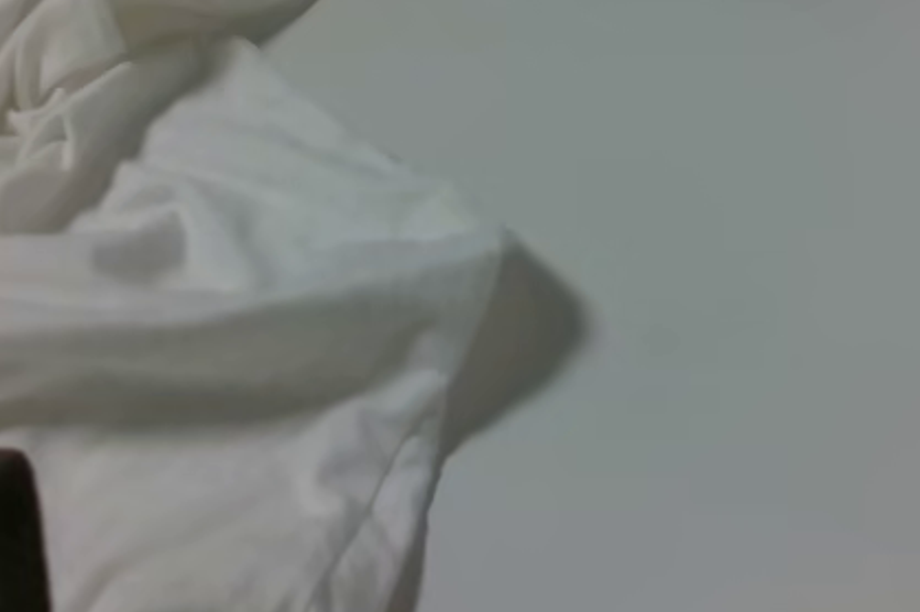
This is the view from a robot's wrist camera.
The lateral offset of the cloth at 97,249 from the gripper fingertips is 13.7 centimeters to the left.
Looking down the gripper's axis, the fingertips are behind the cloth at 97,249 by 30.3 centimeters.
